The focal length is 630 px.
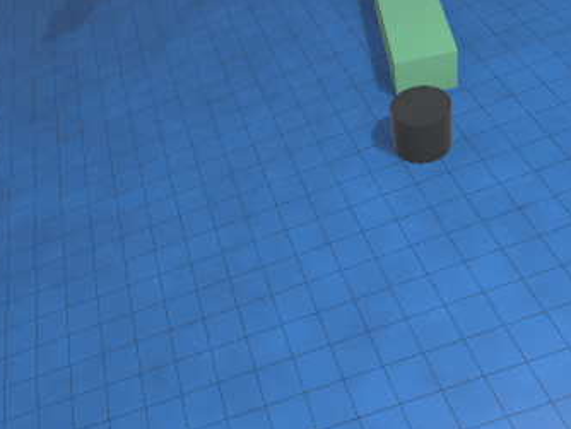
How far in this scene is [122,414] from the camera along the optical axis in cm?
45.3

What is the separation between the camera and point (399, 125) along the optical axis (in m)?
0.526

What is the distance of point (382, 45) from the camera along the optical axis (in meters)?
0.660

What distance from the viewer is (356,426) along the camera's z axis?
41.7cm

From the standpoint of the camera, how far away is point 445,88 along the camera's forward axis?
0.598 metres
